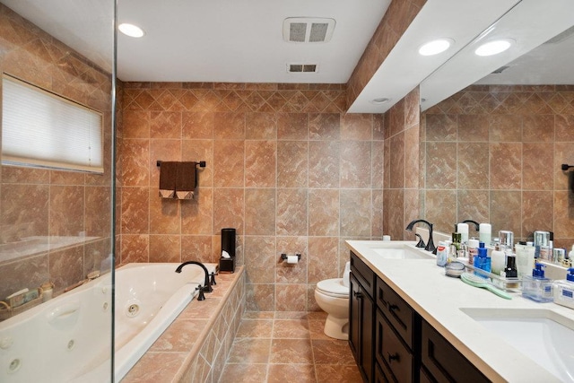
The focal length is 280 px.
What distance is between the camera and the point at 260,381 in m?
1.90

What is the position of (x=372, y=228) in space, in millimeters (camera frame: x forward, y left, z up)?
(2936, -893, -384)

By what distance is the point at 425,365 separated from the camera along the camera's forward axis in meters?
0.95

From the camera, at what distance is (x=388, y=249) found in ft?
6.75

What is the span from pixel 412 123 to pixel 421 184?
515 mm

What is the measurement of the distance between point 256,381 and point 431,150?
198 centimetres

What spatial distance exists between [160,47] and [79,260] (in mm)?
2033

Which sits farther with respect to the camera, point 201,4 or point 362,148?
point 362,148

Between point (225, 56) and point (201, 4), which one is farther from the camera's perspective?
point (225, 56)

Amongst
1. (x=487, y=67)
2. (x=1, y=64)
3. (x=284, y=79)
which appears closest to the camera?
(x=1, y=64)

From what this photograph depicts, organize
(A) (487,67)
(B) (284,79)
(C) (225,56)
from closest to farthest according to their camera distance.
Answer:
(A) (487,67)
(C) (225,56)
(B) (284,79)

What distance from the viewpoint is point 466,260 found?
1.47 metres

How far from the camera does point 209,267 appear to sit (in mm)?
2629

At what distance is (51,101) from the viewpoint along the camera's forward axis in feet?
2.30

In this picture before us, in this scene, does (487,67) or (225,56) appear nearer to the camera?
(487,67)

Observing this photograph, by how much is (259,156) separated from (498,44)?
2059 mm

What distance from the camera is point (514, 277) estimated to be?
111 cm

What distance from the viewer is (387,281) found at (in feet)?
4.23

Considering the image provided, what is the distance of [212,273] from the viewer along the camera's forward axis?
2357 millimetres

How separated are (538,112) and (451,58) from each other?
681mm

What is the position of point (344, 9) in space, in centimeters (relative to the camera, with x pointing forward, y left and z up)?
(169, -35, 110)

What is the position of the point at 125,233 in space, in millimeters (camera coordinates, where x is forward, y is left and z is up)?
(2938, 1690, -440)

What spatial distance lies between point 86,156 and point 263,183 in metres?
2.18
